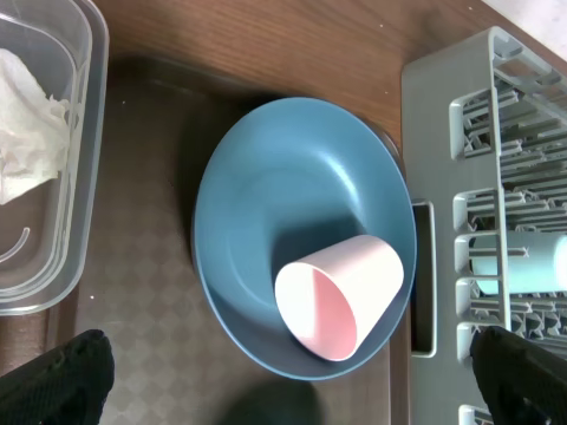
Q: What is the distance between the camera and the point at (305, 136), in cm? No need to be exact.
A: It's 32 cm away.
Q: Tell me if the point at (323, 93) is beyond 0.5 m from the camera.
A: No
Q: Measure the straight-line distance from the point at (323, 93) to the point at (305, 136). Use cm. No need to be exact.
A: Looks like 7 cm.
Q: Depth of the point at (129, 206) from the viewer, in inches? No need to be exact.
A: Estimated at 10 in.
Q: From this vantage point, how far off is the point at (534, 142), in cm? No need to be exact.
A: Close to 47 cm.
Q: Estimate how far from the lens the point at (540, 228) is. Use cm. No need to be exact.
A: 53 cm from the camera.
